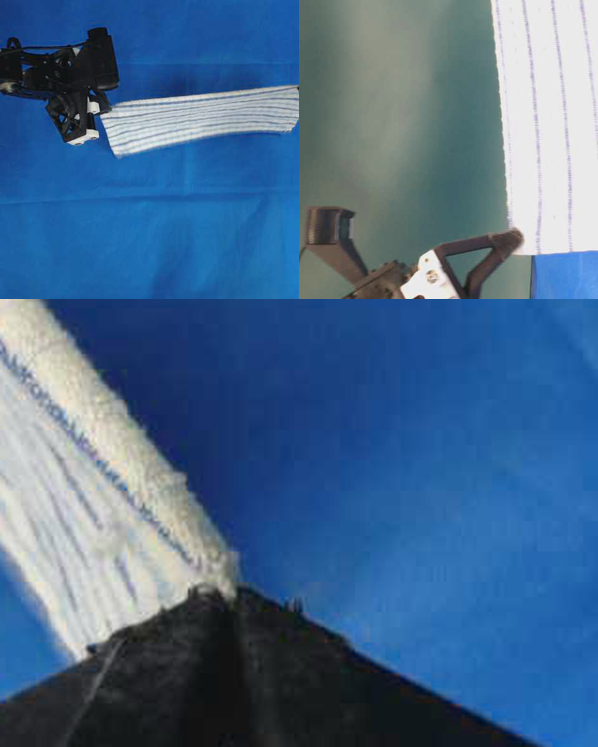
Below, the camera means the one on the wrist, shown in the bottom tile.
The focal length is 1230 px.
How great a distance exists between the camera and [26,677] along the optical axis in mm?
303

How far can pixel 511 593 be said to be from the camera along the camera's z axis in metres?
0.309

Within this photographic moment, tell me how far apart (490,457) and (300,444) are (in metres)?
0.047

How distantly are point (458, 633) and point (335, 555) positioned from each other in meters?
0.036

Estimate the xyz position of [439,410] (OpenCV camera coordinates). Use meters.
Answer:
(0.035, -0.028, 0.312)

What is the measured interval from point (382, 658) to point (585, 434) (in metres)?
0.076

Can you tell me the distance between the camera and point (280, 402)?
31.2cm

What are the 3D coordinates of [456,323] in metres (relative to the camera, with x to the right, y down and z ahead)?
(0.040, -0.050, 0.315)

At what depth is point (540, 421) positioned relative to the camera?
313 mm

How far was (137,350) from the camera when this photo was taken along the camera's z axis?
1.023 feet

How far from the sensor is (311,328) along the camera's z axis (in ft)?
1.029

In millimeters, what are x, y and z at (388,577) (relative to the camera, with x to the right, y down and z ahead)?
(22, 14, 309)

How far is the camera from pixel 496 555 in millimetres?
310

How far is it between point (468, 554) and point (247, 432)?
0.206ft

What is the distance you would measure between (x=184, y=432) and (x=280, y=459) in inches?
0.98

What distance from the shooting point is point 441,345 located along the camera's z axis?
1.031ft

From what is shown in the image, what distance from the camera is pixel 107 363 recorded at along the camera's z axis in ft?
1.022
